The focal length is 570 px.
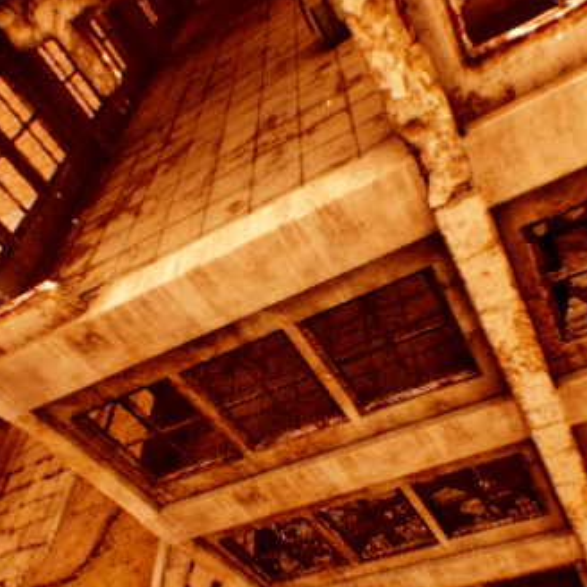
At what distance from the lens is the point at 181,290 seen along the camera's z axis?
16.7ft

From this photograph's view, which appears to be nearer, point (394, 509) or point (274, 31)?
point (394, 509)

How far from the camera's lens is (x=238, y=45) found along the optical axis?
10913 mm

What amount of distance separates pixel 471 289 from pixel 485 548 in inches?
191

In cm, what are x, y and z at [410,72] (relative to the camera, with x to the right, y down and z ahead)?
(77, -146, 395)

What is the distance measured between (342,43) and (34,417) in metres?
5.93

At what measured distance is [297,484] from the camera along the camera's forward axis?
6.86 metres

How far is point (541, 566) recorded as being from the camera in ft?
26.6

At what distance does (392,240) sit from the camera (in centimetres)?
480

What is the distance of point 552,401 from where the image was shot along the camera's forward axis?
588cm

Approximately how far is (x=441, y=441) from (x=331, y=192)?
3.29 metres

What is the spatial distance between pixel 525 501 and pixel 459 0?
6.68m

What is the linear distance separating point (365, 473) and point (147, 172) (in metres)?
4.95

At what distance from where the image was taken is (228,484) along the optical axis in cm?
706

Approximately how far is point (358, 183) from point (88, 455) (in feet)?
14.8

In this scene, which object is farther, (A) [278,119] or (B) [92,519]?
(B) [92,519]

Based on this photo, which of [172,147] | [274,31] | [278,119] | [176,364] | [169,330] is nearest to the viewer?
[169,330]

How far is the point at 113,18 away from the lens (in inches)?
502

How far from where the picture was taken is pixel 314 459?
6704 mm

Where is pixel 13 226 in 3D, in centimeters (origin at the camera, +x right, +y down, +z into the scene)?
(-2472, -577, 4989)

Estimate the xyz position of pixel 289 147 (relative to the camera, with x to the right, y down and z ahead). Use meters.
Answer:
(-0.06, -1.48, 5.99)

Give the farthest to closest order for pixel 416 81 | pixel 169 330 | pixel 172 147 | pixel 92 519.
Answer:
pixel 92 519 → pixel 172 147 → pixel 169 330 → pixel 416 81

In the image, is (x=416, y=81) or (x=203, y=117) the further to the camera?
(x=203, y=117)
